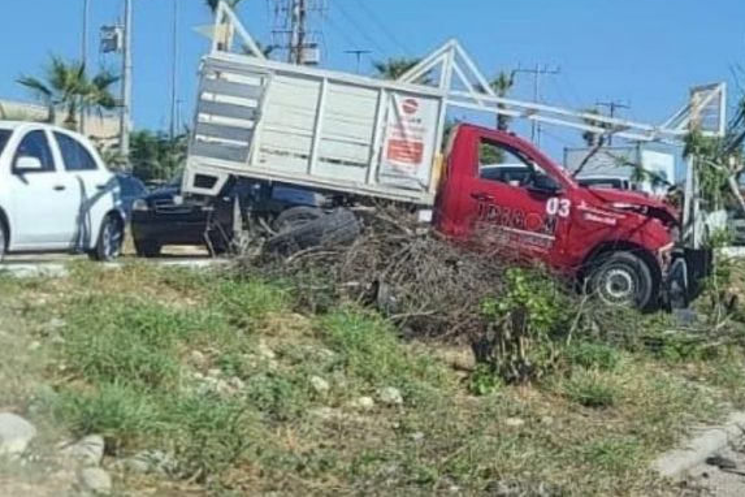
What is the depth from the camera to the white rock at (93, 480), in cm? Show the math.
Opposite edges: (79, 480), (112, 480)
Real size across the view ~ 15.8 cm
Size in the image = 112 - 79 = 33 px
Focal length ~ 1370 px
Depth = focal length * real size / size in the image = 1370 * 15.8 / 33 = 655.9 cm
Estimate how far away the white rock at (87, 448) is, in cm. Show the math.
Opposite edges: (64, 451), (105, 451)
Real size across the view ~ 20.3 cm
Size in the image = 105 - 64 = 41 px
Depth = focal length * real size / size in the image = 1370 * 20.3 / 41 = 678.3 cm
